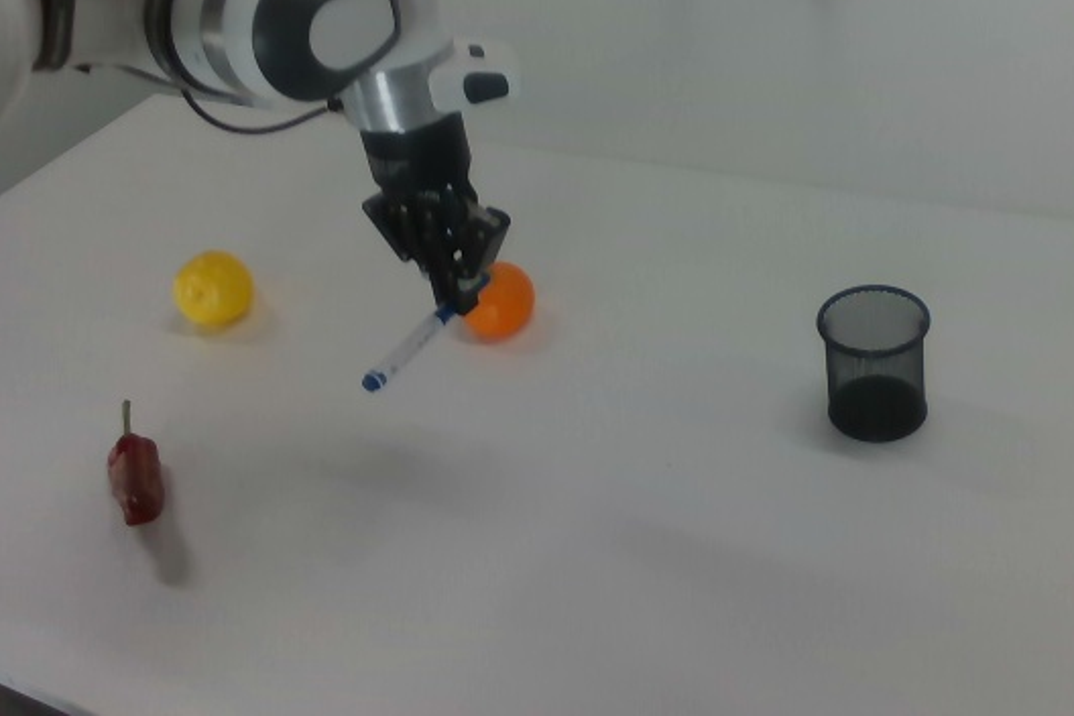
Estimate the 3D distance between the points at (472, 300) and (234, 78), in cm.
28.3
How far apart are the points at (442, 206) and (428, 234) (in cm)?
3.8
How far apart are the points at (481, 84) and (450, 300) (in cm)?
20.6
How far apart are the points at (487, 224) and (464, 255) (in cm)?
6.4
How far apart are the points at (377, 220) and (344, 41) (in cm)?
23.4
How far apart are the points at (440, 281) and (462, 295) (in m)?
0.024
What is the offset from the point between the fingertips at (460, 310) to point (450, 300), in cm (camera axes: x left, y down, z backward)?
0.8, -0.8, 0.0
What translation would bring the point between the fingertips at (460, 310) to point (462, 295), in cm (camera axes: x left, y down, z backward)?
-0.5, -1.3, 2.3
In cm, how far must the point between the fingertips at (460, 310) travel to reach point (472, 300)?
2.8
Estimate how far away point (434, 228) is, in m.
0.930
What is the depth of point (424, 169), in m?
0.892
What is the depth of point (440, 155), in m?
0.893
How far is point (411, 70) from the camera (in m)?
0.849
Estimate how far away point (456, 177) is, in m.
0.910
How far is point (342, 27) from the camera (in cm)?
76.7
